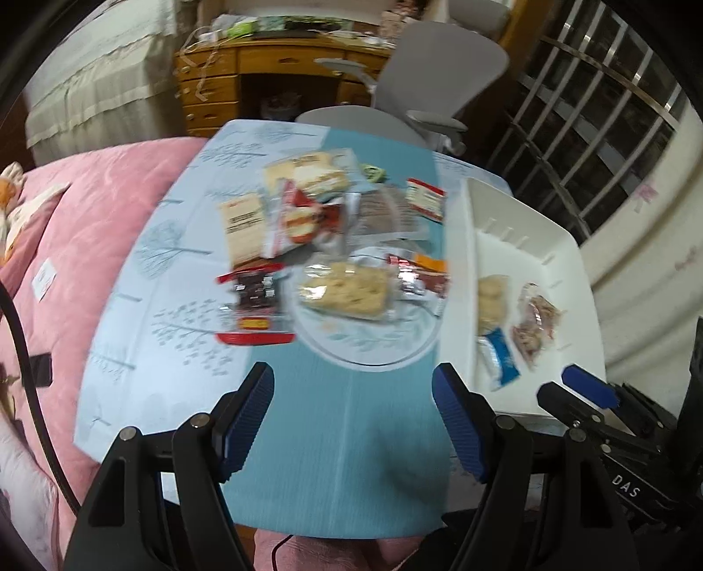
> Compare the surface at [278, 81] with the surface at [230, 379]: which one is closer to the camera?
surface at [230, 379]
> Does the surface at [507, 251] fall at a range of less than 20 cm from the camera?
No.
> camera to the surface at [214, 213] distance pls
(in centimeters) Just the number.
34.2
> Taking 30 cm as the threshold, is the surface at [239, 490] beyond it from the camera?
No.
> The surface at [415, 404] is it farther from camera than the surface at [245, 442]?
Yes.
